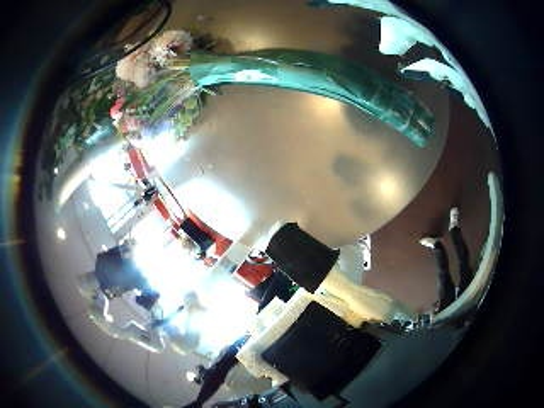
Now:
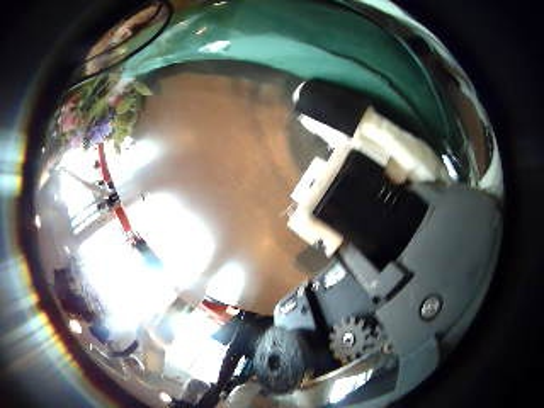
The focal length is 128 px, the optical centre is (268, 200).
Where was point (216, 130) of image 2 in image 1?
[267, 118]
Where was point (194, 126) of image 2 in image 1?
[254, 117]
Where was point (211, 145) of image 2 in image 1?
[265, 126]
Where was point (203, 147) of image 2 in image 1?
[260, 127]
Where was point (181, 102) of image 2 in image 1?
[242, 105]
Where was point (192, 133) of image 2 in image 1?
[253, 121]
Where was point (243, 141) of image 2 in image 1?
[281, 123]
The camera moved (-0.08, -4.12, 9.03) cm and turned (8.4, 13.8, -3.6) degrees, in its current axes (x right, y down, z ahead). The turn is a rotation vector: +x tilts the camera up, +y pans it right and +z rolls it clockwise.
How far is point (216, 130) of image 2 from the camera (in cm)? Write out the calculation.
Match in image 1: (267, 118)
Lens distortion: too large to triangulate
Estimated depth ≈ 7.0 cm
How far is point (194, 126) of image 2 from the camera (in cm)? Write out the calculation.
Match in image 1: (254, 117)
Lens distortion: too large to triangulate
Estimated depth ≈ 7.3 cm
